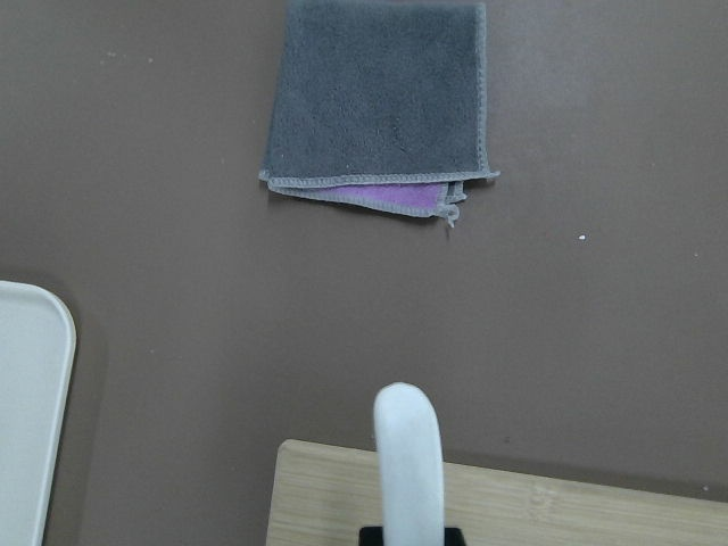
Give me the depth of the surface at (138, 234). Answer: 0.332 metres
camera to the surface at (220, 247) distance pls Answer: 0.326 metres
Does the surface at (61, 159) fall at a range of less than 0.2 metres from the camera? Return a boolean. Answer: False
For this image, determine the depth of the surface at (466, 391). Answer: 0.300 metres
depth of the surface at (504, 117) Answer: 0.315 metres
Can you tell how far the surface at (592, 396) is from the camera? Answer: 0.293 metres
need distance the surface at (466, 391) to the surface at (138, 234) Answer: 0.224 metres
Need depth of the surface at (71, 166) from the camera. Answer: 0.342 metres
